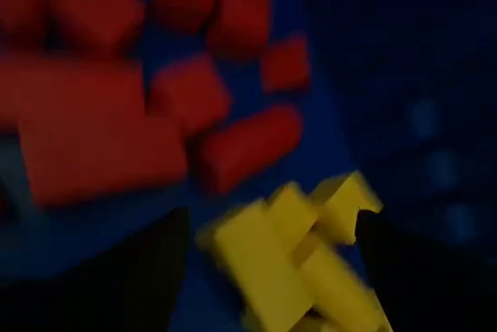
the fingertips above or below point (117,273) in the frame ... above
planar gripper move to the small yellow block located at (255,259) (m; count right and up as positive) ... (-0.006, -0.035)
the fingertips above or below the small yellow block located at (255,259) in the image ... above
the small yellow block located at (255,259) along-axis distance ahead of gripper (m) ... 0.021
